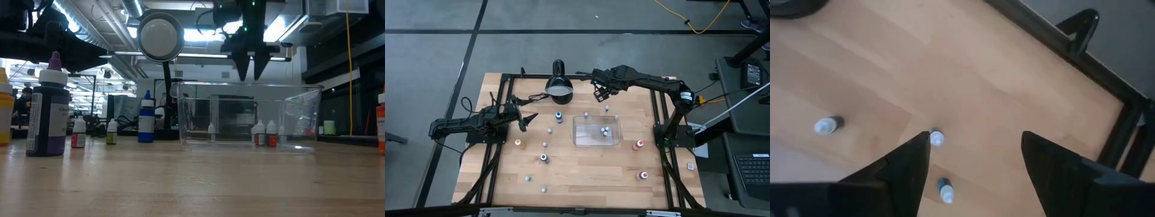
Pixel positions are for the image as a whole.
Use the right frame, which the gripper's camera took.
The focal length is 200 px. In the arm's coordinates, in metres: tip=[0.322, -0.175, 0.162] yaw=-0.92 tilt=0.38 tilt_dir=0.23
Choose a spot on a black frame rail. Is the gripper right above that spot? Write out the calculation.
Black frame rail: pixel (1098, 69)
Spot straight below the gripper: (950, 120)
Error right in the picture ~ 0.240 m
Error up in the picture ~ 0.080 m
Picture right, in the arm's axes = (cos(yaw), sin(yaw)) = (cos(-0.92), sin(-0.92)) = (0.606, -0.796)
Picture up, in the arm's axes = (-sin(yaw), cos(yaw)) = (0.796, 0.606)
Move = error right * picture right + error up * picture up = 0.240 * (0.606, -0.796) + 0.080 * (0.796, 0.606) = (0.209, -0.143) m
Goal = tip + move = (0.322, -0.175) + (0.209, -0.143) = (0.531, -0.318) m
Distance to move = sqrt(0.209**2 + (-0.143)**2) = 0.253 m
Lined up (within 0.02 m)? 0.253 >= 0.02, so no
